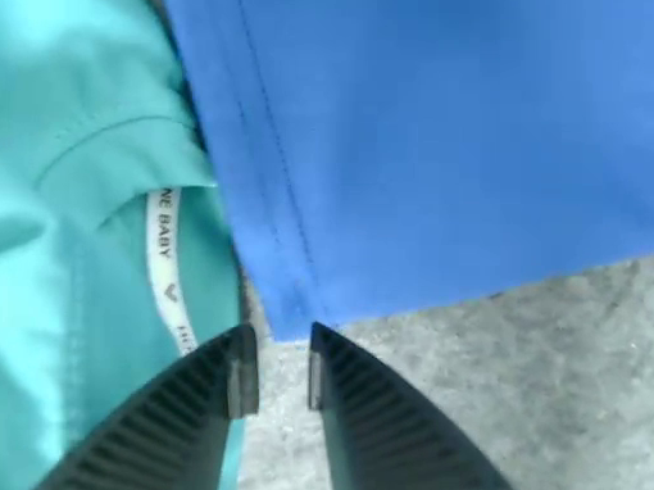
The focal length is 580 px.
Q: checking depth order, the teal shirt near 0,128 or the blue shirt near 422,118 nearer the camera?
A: The closer one is the teal shirt.
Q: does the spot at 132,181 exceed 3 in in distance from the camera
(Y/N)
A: Y
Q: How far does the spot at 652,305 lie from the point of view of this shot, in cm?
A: Roughly 20 cm.
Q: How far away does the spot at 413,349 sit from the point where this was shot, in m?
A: That's 0.20 m.
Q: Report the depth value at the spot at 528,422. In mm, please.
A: 221 mm, roughly.
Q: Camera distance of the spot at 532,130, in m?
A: 0.17 m from the camera.
